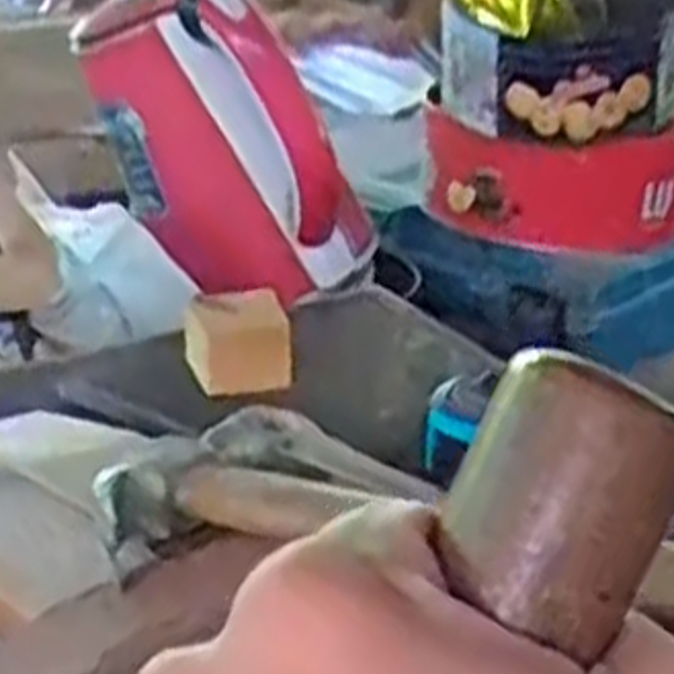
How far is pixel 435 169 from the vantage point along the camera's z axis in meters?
1.058

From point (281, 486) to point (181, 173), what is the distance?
1.516 feet

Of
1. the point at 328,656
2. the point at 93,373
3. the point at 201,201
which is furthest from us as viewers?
the point at 201,201

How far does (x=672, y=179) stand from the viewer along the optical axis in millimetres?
1010

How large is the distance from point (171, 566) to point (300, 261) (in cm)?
45.6

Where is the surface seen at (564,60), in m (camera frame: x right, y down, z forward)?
(0.149, -0.180, 0.960)

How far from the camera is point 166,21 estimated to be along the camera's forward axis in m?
0.893

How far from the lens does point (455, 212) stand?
1076 mm

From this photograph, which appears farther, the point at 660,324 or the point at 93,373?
the point at 660,324

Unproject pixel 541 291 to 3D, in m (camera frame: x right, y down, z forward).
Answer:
(0.149, -0.032, 1.046)

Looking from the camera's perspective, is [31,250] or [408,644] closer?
[408,644]

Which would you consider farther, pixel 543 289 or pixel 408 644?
pixel 543 289

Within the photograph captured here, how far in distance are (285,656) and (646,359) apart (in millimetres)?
1025

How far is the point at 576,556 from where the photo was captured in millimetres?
204

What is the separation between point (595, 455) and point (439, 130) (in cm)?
85.1

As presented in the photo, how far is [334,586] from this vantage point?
194 millimetres

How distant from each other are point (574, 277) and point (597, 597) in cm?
86.4

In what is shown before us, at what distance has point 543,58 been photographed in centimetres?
93.9

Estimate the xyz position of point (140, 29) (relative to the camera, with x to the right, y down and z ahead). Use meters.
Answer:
(-0.121, -0.188, 0.912)

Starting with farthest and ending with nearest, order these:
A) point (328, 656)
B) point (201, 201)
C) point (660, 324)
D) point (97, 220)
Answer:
point (660, 324), point (201, 201), point (97, 220), point (328, 656)

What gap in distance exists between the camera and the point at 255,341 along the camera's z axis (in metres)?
0.742

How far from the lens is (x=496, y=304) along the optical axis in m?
1.082

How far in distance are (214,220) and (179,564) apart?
0.462 metres
